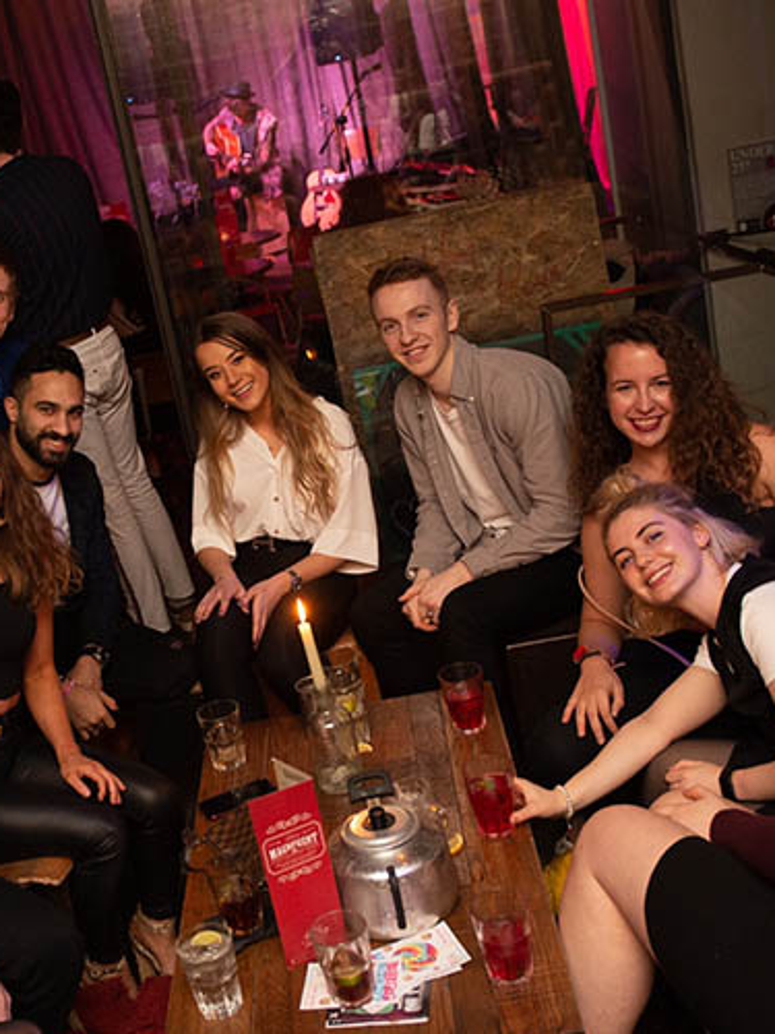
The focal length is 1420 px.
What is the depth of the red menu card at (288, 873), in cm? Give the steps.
Opposite edges: (272, 792), (314, 959)
Physical span ≈ 25.4 cm
Apparent span = √((314 − 272)² + (959 − 792)²) = 172 px
Depth = focal length × physical span ÷ apparent span = 1420 × 25.4 ÷ 172 = 209.7 cm
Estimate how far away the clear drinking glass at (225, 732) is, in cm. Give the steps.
Opposite edges: (215, 699), (228, 774)
Physical span ≈ 15.0 cm
Apparent span = √((228 − 215)² + (774 − 699)²) = 76 px
Depth = focal length × physical span ÷ apparent span = 1420 × 15.0 ÷ 76 = 280.3 cm
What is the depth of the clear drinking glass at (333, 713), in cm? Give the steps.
Opposite edges: (328, 668), (355, 755)
Physical span ≈ 18.1 cm
Apparent span = √((355 − 328)² + (755 − 668)²) = 91 px
Depth = focal length × physical span ÷ apparent span = 1420 × 18.1 ÷ 91 = 282.4 cm
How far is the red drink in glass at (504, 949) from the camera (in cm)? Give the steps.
Opposite edges: (504, 915), (504, 984)
Physical span ≈ 9.7 cm
Apparent span = 984 − 915 = 69 px
Depth = focal length × physical span ÷ apparent span = 1420 × 9.7 ÷ 69 = 199.6 cm
